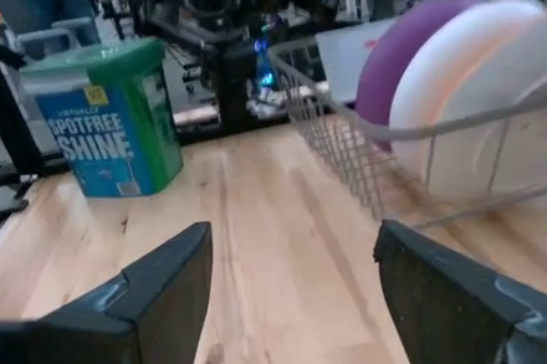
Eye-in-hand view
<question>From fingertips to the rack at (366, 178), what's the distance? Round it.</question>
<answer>About 42 cm from the rack at (366, 178).</answer>
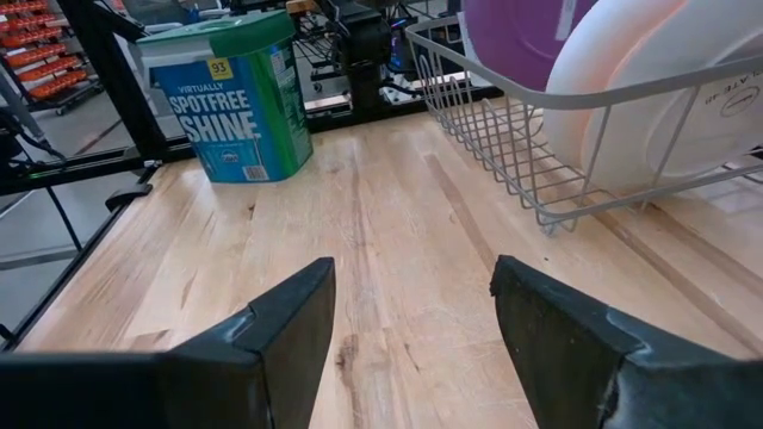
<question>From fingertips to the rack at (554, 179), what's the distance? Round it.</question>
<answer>About 36 cm from the rack at (554, 179).</answer>
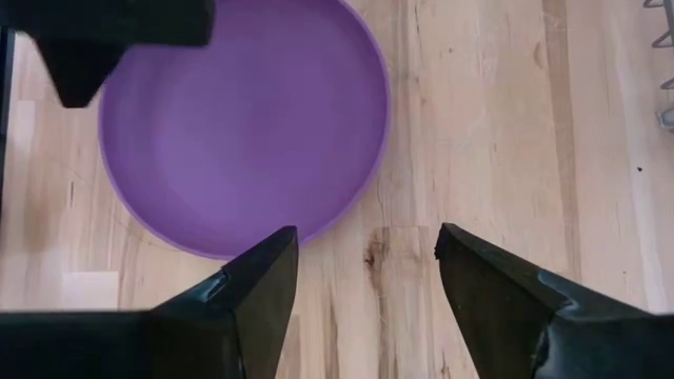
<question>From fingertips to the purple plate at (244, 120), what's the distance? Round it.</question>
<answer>About 17 cm from the purple plate at (244, 120).</answer>
